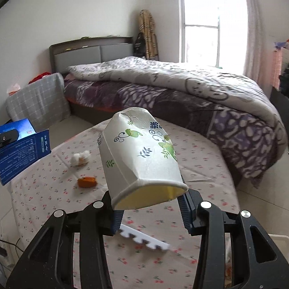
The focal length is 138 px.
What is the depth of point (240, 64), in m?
1.66
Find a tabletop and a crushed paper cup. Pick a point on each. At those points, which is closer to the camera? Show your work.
Tabletop: pixel (197, 155), depth ≈ 39.9 cm
Crushed paper cup: pixel (141, 160), depth ≈ 7.3 cm
Comparison: 7.3 < 39.9
Answer: crushed paper cup
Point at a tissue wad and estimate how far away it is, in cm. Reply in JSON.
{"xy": [80, 157], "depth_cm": 36.3}
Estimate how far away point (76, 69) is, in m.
1.17
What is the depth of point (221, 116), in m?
0.46
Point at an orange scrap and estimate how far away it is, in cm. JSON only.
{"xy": [87, 181], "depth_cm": 31.3}
